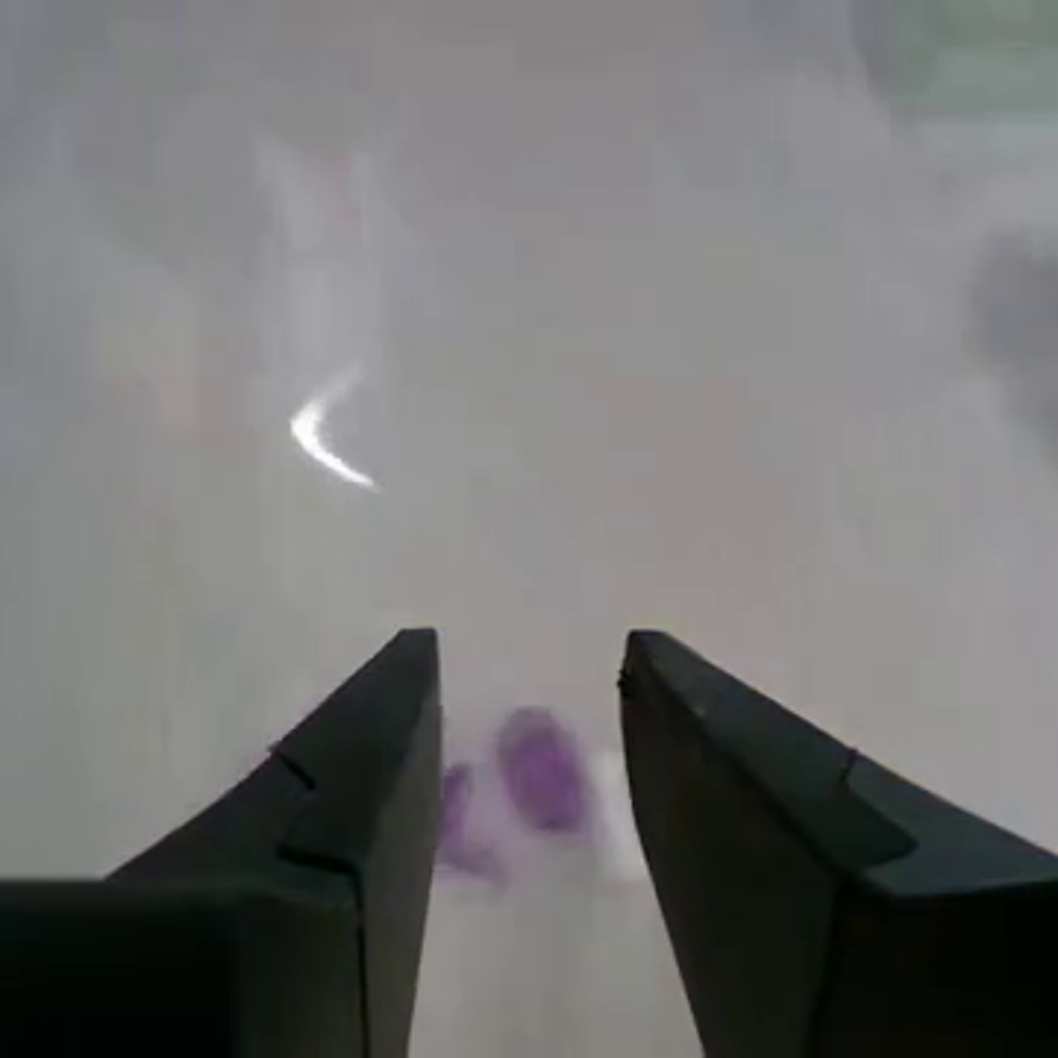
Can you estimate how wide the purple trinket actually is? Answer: 1.5 centimeters
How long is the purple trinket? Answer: 2.4 centimeters
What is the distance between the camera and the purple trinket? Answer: 18.6 centimeters
